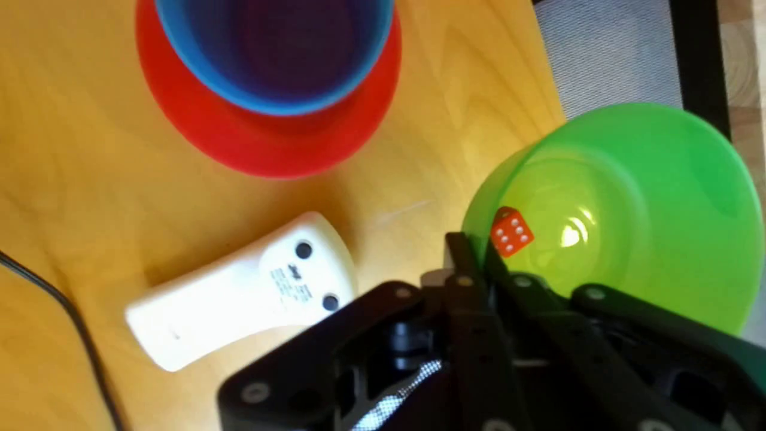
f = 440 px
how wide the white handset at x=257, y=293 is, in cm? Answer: 4.9 centimeters
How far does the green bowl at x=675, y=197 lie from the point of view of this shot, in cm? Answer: 19.1 centimeters
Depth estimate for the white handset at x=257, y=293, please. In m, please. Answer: 0.248 meters
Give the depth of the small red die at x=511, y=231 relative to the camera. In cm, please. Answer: 19.6 centimeters
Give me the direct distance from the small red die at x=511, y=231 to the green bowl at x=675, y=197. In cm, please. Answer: 7.2 centimeters
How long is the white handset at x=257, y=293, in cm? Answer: 13.3 centimeters
